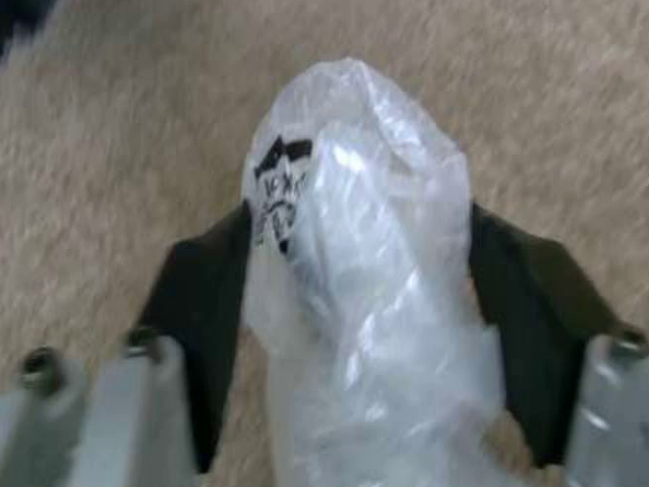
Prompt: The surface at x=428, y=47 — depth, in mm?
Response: 208

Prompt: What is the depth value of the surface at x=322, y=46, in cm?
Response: 21.5

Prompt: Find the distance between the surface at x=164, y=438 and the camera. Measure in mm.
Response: 73

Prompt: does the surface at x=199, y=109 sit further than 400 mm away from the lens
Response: no

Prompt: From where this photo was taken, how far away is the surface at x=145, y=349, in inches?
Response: 3.0

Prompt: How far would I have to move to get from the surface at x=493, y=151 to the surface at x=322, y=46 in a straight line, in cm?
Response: 8.4

